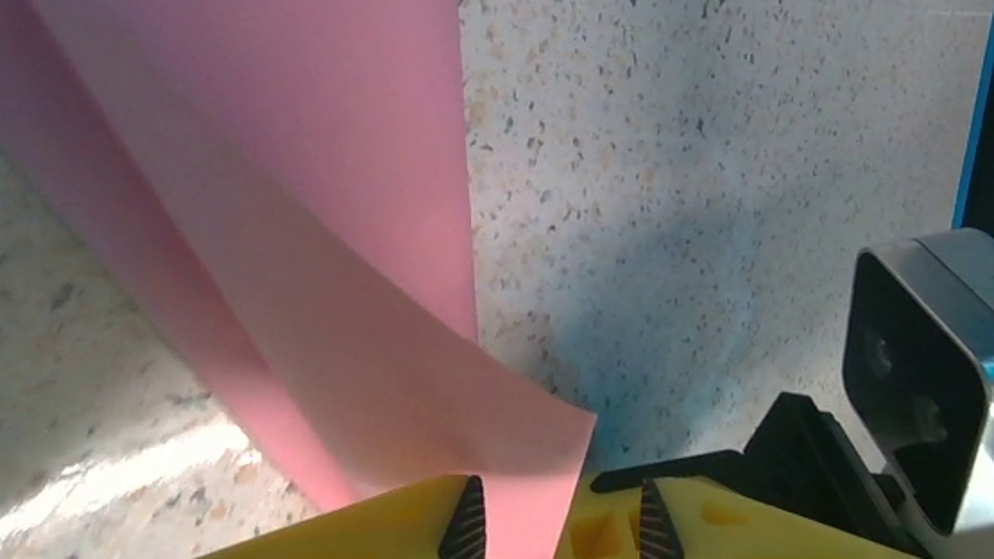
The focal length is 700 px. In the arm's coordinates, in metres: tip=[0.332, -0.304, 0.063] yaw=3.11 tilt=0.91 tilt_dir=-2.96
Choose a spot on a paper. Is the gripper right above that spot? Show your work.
Paper: at (221, 61)
Spot straight below the gripper: (351, 398)
Offset right in the image: about -0.013 m
Offset up in the image: about 0.058 m
Image right, in the arm's axes = (cos(yaw), sin(yaw)) = (cos(3.11), sin(3.11)) = (-1.000, 0.032)
Image up, in the arm's axes = (-sin(yaw), cos(yaw)) = (-0.032, -1.000)
Move = offset right * image right + offset up * image up = -0.013 * (-1.000, 0.032) + 0.058 * (-0.032, -1.000) = (0.011, -0.058) m
Target = tip + move = (0.332, -0.304) + (0.011, -0.058) = (0.343, -0.362) m
Distance to move = sqrt(0.011^2 + (-0.058)^2) = 0.059 m
Lined up (within 0.02 m)? 0.059 >= 0.02, so no
